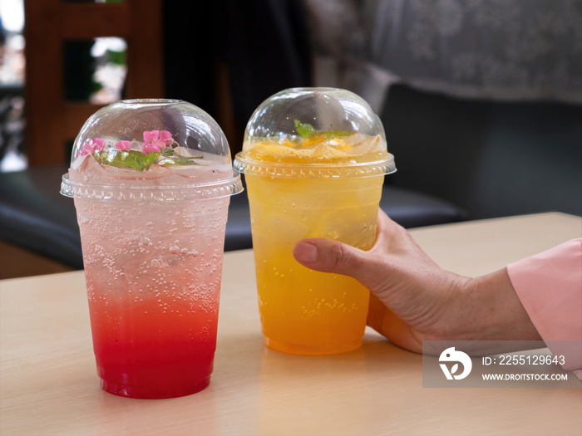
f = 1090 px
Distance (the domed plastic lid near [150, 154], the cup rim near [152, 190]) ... 22 millimeters
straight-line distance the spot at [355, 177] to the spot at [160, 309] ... 155 millimeters
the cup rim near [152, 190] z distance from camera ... 604 millimeters
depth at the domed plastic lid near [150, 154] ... 612 millimeters
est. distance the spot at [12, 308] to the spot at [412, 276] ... 295 millimeters
